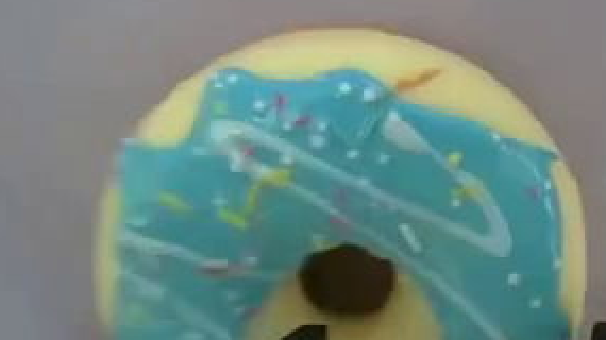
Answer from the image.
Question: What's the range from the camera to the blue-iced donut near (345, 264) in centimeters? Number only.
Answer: 11.2

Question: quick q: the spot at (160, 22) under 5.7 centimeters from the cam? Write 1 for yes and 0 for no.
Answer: 0

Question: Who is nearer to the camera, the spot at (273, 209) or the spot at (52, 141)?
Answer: spot at (273, 209)

